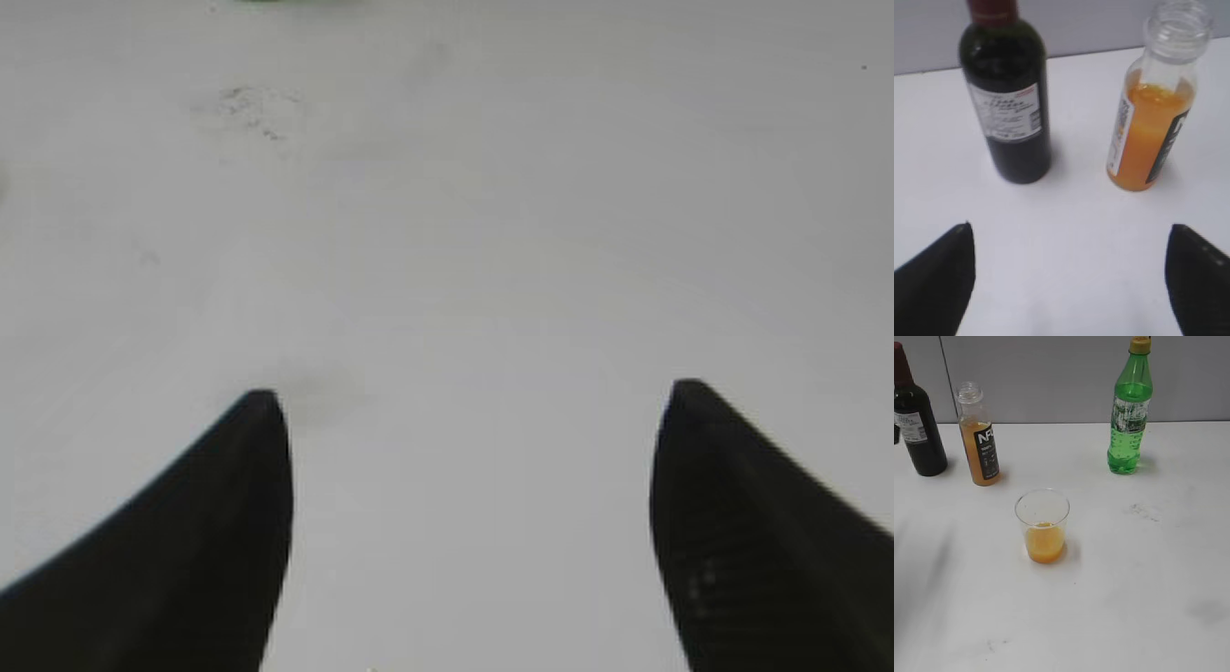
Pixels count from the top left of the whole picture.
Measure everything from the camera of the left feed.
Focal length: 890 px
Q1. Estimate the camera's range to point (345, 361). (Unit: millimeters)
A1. Point (345, 361) has a depth from the camera of 387 millimeters.

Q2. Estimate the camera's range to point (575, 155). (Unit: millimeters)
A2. Point (575, 155) has a depth from the camera of 451 millimeters.

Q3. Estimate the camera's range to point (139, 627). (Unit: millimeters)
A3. Point (139, 627) has a depth from the camera of 71 millimeters.

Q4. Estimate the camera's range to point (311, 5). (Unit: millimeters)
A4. Point (311, 5) has a depth from the camera of 527 millimeters.

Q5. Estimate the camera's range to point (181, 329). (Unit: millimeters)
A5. Point (181, 329) has a depth from the camera of 399 millimeters.

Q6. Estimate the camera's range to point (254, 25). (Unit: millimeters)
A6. Point (254, 25) has a depth from the camera of 517 millimeters.

